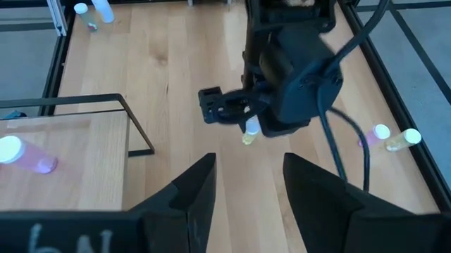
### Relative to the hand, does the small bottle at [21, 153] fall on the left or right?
left

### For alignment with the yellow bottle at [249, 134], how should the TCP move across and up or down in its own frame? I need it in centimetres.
right: 3.4 / down: 10.5

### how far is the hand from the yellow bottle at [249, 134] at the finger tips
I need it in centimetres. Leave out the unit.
29.9

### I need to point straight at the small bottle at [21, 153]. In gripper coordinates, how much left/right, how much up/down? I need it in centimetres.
left: 21.3 / down: 5.0

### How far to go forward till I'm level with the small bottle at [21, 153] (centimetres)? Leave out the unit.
10.1

